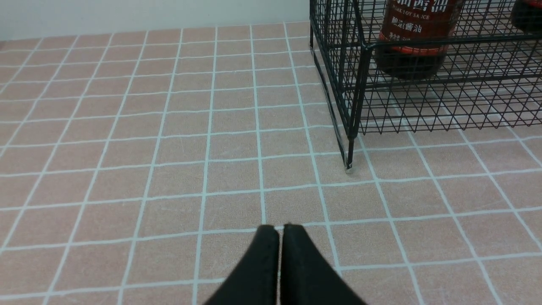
Input: Who is nearer to the camera, the surface at (299, 13) or the surface at (371, 93)?
Output: the surface at (371, 93)
Input: How much distance separates the camera from the surface at (219, 163) (centimeters)?
Output: 34.1cm
Input: Find the distance between the surface at (299, 13) and the surface at (166, 63). In centimeters, please.
Output: 20.4cm
Input: Can you tell how far the surface at (161, 82) is from the camera (centimeters)?
Output: 44.7cm
Input: What's the z-distance of the surface at (234, 70) from the camera (centimeters)?
Output: 46.5cm
